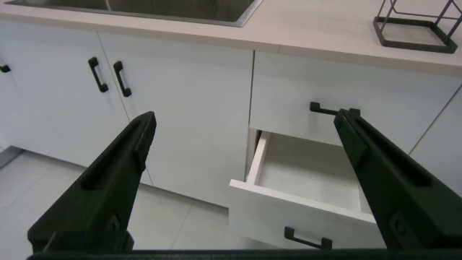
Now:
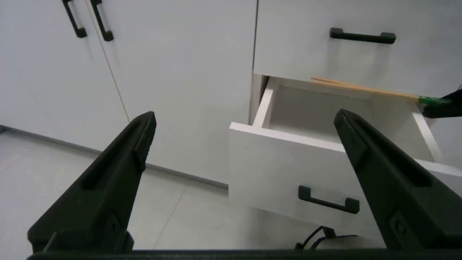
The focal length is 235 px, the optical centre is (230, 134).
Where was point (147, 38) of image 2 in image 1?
[160, 96]
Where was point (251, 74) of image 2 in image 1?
[247, 128]
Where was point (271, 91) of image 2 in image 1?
[264, 140]
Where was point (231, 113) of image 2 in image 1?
[230, 154]
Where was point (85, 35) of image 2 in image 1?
[107, 89]
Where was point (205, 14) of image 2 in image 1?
[209, 84]
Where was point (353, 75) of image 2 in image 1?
[330, 135]
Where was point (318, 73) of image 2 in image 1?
[302, 131]
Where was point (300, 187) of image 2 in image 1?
[286, 228]
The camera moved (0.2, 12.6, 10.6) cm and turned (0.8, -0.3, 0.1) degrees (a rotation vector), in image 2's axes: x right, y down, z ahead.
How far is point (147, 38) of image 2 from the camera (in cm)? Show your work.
Same point in image 1: (160, 96)
Lens distortion: small
Without the rotation = (160, 96) rotated by (-0.8, 0.3, -0.1) degrees = (161, 100)
Shift in y = 100 - 38 = 62 px
Pixels from centre = 100 - 134 = -34 px
Depth = (focal length * move down - pixels from centre * move ahead) / shift = (235 * 12.6 - (-34) * 10.6) / 62 = (2961 - (-360.4)) / 62 = 3321.4 / 62 = 53.6 cm
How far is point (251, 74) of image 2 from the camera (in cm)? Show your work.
Same point in image 1: (247, 128)
Lens distortion: small
Without the rotation = (247, 128) rotated by (-0.8, 0.3, -0.1) degrees = (248, 131)
Shift in y = 131 - 74 = 57 px
Pixels from centre = 131 - 134 = -3 px
Depth = (focal length * move down - pixels from centre * move ahead) / shift = (235 * 12.6 - (-3) * 10.6) / 57 = (2961 - (-31.8)) / 57 = 2992.8 / 57 = 52.5 cm
